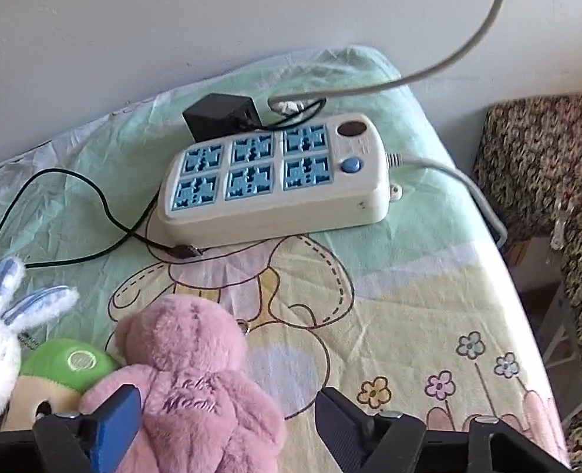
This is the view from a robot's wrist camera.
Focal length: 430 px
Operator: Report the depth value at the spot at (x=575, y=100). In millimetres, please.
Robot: 543
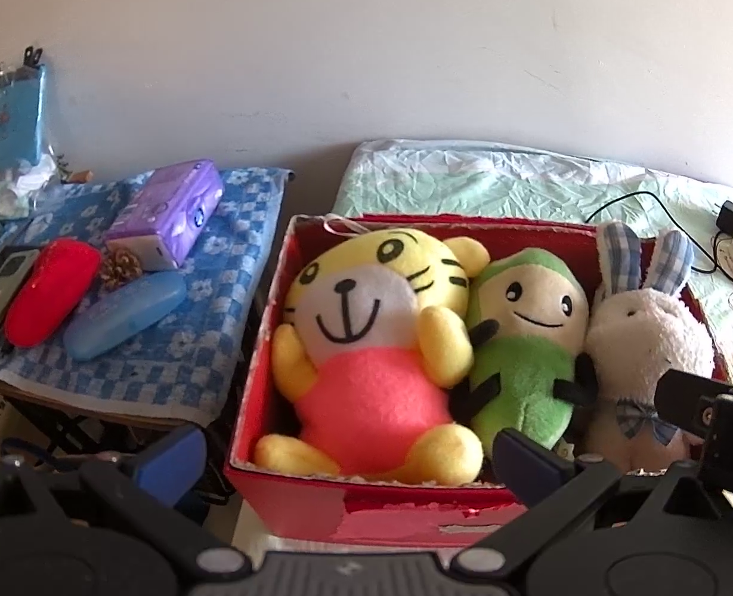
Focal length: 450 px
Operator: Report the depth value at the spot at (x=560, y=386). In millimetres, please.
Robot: 209
